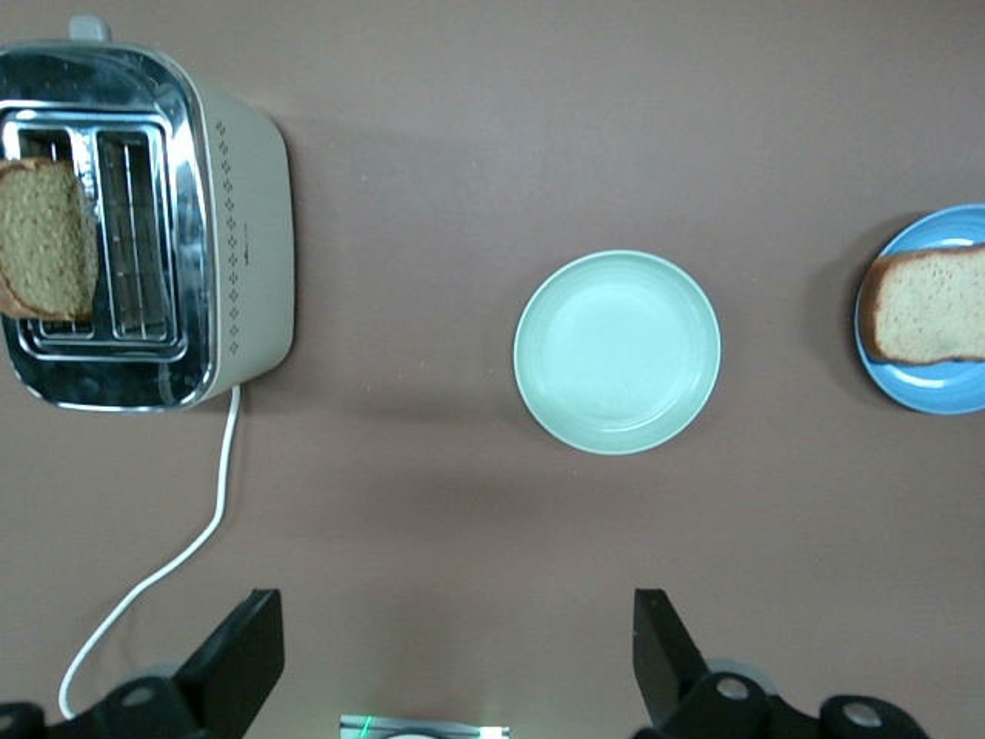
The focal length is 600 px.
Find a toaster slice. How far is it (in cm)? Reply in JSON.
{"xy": [46, 237], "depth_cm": 39.7}
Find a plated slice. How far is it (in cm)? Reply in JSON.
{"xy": [931, 305], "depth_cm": 55.3}
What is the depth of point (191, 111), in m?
0.395
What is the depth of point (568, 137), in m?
0.561
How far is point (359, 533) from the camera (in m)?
0.641
